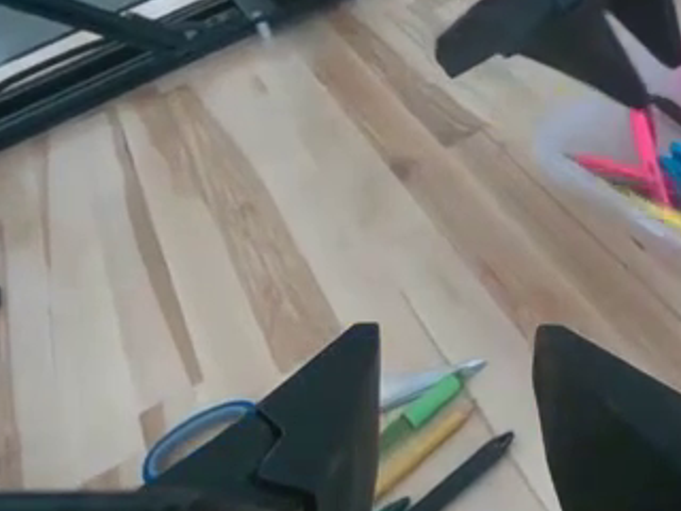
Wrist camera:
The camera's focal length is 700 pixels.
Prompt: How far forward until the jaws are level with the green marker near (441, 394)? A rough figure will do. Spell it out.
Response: Twenty-three centimetres.

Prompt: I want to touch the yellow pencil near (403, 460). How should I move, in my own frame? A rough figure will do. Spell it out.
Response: One centimetre left, eighteen centimetres down, twenty centimetres forward.

